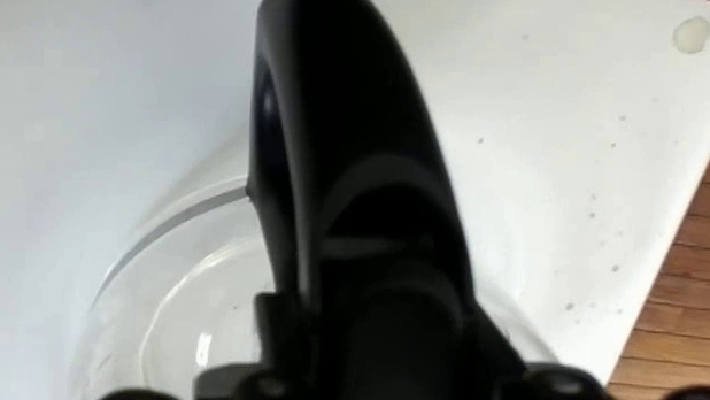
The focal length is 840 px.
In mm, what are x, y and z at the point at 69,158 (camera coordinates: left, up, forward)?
(89, 13, 255)

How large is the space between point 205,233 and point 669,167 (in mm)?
170

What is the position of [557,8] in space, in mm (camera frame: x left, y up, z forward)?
(-64, 61, 290)

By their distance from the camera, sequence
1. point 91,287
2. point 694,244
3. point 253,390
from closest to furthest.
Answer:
1. point 253,390
2. point 91,287
3. point 694,244

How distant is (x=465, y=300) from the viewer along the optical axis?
0.15m

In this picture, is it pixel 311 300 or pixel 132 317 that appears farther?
pixel 132 317

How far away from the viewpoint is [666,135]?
322 millimetres

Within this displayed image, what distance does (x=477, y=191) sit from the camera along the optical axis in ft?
1.00

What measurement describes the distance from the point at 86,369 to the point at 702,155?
234 millimetres

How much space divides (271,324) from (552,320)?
210mm

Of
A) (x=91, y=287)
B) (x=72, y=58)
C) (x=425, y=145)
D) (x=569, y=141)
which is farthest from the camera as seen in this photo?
(x=569, y=141)

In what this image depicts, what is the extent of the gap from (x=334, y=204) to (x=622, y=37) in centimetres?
19.1

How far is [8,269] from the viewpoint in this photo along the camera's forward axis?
0.26m

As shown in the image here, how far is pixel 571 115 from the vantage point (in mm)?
306

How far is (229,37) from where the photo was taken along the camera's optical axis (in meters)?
0.26

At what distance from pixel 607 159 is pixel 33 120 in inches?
7.79

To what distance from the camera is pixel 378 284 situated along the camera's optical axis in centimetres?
13.8

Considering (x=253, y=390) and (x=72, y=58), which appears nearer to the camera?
(x=253, y=390)

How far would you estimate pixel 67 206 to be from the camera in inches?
10.23

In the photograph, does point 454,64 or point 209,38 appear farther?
point 454,64

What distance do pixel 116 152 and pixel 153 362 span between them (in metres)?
0.08

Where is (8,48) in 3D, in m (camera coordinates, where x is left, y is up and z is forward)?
(0.101, 0.045, 0.238)

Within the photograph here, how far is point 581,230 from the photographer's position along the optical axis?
326 millimetres
